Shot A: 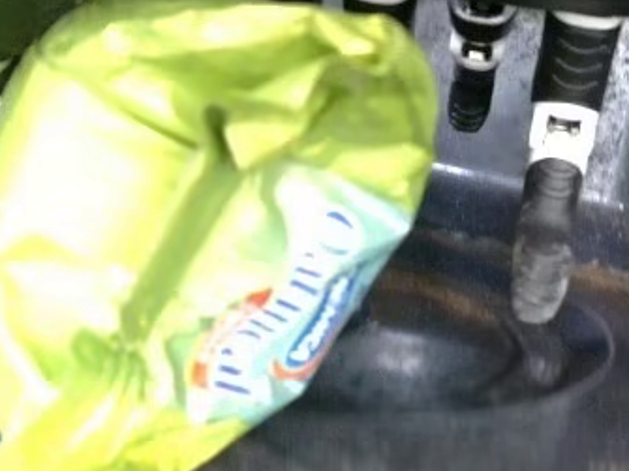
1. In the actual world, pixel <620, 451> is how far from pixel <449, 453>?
Roughly 3.1 centimetres.
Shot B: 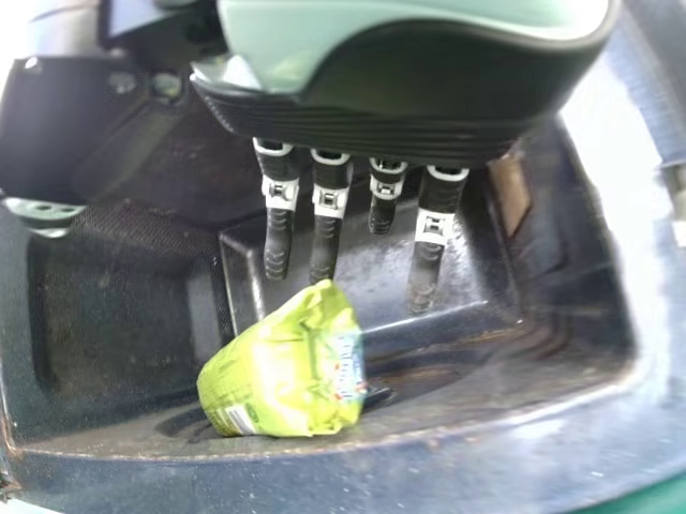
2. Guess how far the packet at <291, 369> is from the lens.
It's about 13.7 centimetres away.
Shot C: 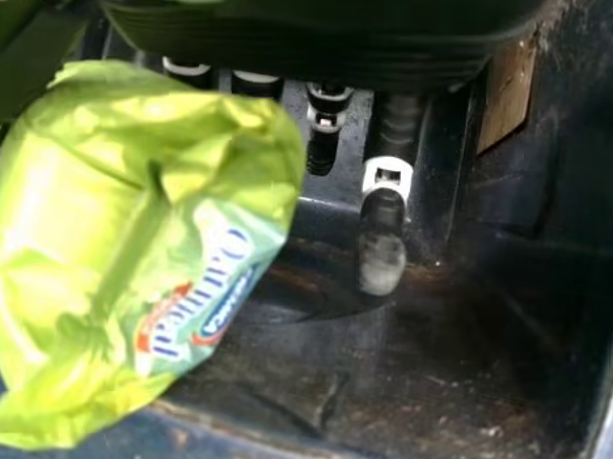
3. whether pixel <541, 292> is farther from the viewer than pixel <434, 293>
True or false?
False
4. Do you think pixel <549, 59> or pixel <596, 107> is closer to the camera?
That's pixel <596, 107>.
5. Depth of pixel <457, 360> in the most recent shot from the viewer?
Close to 12.9 centimetres.
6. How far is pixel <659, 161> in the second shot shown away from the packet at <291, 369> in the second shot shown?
It comes to 13.7 centimetres.
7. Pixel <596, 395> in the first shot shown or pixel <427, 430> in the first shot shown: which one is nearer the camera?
Closer: pixel <427, 430> in the first shot shown
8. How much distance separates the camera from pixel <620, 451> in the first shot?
10.7 centimetres, roughly.
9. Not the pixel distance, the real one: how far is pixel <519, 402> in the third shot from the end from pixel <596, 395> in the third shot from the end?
I get 2.0 centimetres.
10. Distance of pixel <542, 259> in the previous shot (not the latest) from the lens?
I'd estimate 21.4 centimetres.
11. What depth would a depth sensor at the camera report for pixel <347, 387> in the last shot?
I'd estimate 10.0 centimetres.
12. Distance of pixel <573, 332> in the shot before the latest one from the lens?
Roughly 17.2 centimetres from the viewpoint.
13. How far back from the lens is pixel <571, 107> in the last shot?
The camera is 10.8 centimetres from pixel <571, 107> in the last shot.
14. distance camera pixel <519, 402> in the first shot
Looks like 12.9 centimetres.
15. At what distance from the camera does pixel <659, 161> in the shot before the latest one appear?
Looks like 9.7 centimetres.
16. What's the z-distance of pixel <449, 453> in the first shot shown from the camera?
Somewhere near 10.1 centimetres.
